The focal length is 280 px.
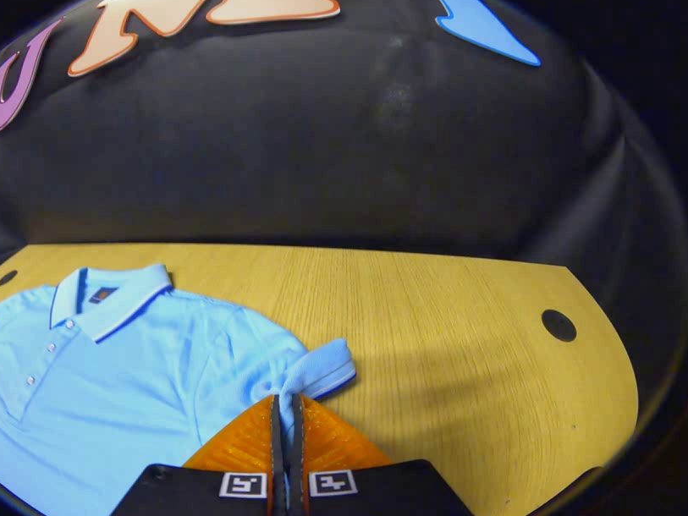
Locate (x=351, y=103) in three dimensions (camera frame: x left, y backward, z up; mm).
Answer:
(-18, -251, 190)

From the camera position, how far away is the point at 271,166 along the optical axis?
28.7 centimetres

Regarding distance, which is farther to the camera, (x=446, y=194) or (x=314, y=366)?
(x=446, y=194)

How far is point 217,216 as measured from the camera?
12.54 inches

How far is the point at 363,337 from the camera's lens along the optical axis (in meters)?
0.22

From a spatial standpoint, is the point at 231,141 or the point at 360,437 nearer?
the point at 360,437

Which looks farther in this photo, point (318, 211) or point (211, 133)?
point (318, 211)

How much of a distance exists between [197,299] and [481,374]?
28.2 cm

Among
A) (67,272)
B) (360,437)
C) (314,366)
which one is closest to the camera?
(360,437)

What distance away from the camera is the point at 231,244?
0.34 m

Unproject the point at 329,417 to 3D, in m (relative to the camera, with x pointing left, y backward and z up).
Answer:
(0.003, -0.107, -0.084)

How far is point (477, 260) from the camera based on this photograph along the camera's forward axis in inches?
14.43

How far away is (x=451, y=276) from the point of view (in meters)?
0.32

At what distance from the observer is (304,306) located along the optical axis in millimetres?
245

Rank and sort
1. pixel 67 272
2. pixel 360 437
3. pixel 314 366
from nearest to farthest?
pixel 360 437 < pixel 314 366 < pixel 67 272

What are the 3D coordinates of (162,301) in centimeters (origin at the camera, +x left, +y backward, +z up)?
(19.0, -23.6, -5.0)

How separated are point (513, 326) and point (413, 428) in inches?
6.94

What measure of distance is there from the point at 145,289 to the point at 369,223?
284 mm

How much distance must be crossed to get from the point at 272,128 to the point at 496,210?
12.34 inches

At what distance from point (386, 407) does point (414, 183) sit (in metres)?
0.27

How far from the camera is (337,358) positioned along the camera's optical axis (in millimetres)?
161

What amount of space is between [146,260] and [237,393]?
0.27m

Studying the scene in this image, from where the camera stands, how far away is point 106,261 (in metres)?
0.28
